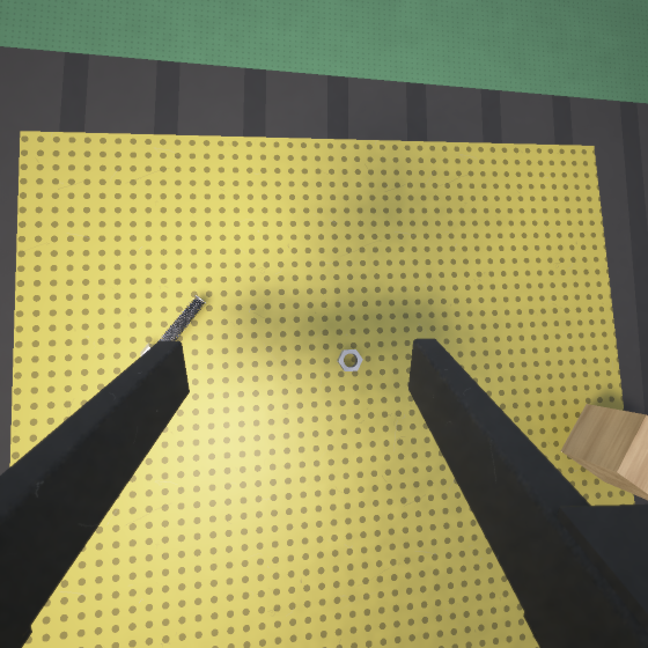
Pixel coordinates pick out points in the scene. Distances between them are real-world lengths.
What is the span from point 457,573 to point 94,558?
8.21 inches

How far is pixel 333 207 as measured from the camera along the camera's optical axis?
0.204 metres

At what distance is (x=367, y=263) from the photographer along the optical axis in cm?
20.4

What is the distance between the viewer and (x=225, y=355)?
0.190 m

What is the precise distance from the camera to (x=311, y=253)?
0.200 metres

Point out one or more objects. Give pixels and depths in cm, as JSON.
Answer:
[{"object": "nut", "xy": [356, 360], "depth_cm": 19.3}, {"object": "bolt", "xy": [179, 322], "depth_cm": 18.1}, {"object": "block", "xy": [612, 447], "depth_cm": 18.0}]

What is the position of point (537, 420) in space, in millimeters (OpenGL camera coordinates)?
(138, -63, -207)

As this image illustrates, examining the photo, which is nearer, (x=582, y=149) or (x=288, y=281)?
(x=288, y=281)

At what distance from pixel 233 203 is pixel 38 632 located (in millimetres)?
258

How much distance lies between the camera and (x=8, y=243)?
0.601 feet

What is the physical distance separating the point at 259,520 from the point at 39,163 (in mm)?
245

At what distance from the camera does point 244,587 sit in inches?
7.12

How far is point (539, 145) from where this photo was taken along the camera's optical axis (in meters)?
0.223

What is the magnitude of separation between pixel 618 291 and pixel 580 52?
1.403 m

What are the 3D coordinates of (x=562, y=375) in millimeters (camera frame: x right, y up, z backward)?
(158, -34, -211)

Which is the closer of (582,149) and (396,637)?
(396,637)

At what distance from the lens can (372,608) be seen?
18.7cm

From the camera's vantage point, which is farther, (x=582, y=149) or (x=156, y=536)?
(x=582, y=149)
